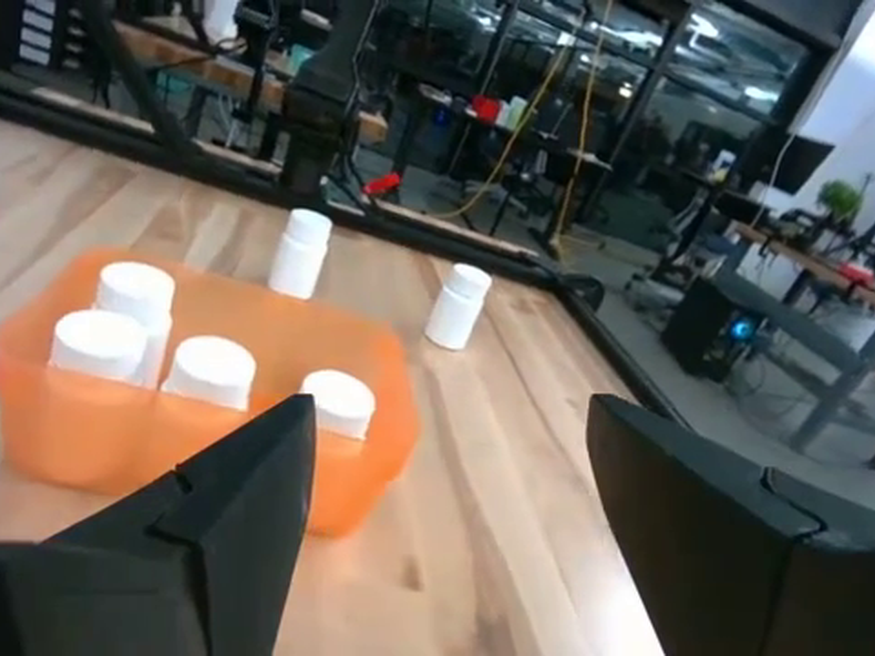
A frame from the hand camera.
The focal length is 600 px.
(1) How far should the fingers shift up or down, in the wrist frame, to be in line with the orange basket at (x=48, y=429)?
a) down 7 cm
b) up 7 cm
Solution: a
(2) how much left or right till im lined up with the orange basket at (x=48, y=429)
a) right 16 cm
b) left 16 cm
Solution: b
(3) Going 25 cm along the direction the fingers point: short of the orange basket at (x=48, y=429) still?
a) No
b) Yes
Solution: a
